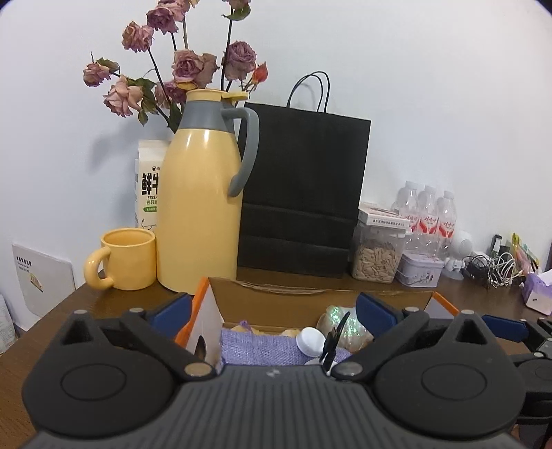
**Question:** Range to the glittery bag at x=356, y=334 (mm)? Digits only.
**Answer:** 268

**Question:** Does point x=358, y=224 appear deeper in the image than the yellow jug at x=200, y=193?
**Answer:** yes

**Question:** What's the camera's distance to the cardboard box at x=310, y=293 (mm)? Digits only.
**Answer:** 313

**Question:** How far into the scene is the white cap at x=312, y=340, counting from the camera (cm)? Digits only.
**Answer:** 22.3

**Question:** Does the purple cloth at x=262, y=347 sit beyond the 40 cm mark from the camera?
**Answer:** no

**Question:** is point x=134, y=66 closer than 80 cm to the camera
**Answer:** yes

